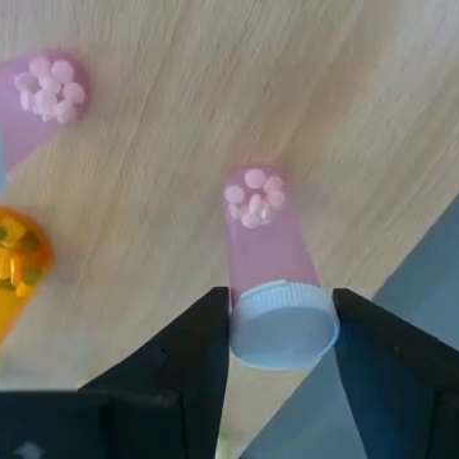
### Estimate the distance between the camera and the white cap at (283, 328).
9.4 centimeters

